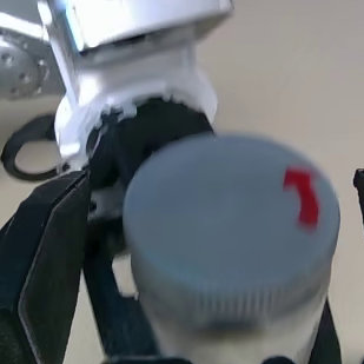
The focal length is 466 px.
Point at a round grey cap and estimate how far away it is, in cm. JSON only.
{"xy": [231, 218], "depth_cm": 10.6}
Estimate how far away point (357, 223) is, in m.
0.393
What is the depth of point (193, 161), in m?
0.121
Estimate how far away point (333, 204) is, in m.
0.106
